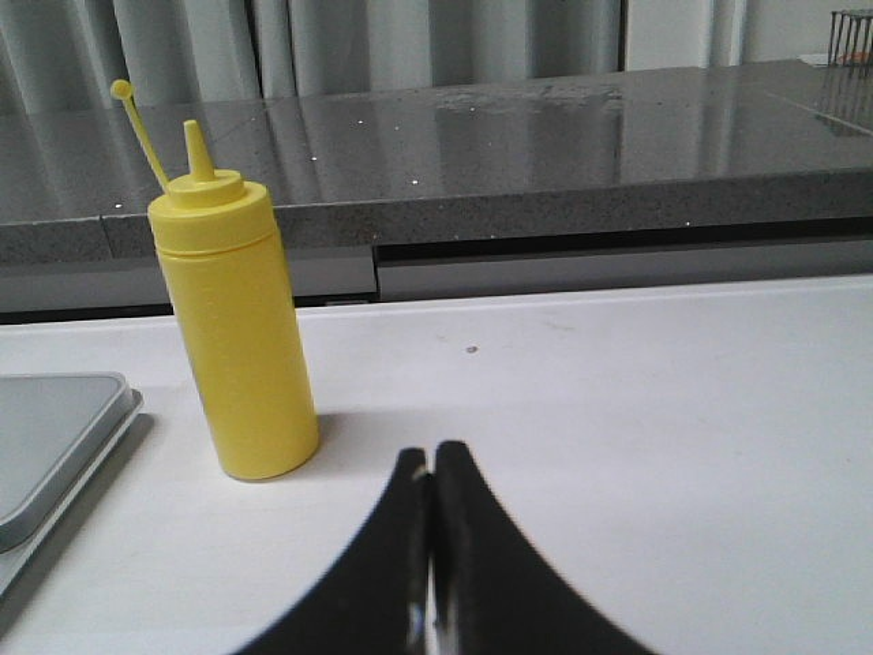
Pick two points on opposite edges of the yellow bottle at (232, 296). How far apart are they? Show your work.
Real span ~ 20.0 cm
Edge pixels: (184, 123), (282, 472)
Span in pixels = sqrt((282 - 184)**2 + (472 - 123)**2) = 362 px
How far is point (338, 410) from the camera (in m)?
0.455
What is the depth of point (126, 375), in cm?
52.4
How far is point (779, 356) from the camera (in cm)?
47.2
